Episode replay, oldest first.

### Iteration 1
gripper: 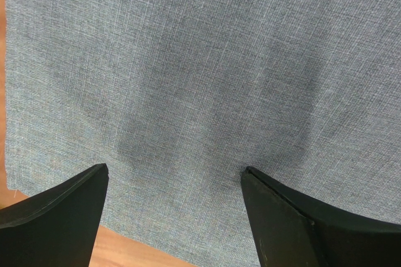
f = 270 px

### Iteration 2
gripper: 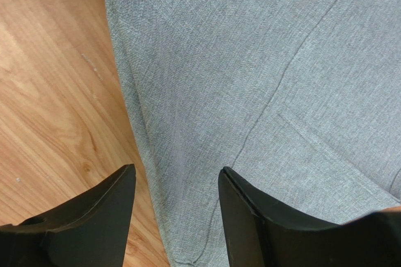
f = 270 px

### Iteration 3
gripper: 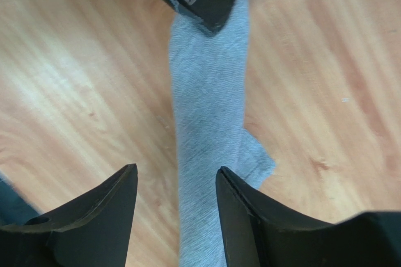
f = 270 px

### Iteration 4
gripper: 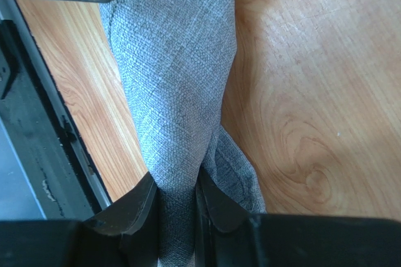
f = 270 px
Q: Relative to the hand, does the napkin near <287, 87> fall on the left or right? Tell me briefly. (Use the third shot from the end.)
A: The napkin near <287, 87> is positioned to the gripper's right.
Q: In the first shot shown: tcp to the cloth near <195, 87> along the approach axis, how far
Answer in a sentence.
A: The forward distance from the fingertips along the gripper's axis to the cloth near <195, 87> is 2.9 cm.
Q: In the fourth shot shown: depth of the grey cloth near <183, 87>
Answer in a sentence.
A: Relative to the camera, the grey cloth near <183, 87> sits at a depth of 10.1 cm.
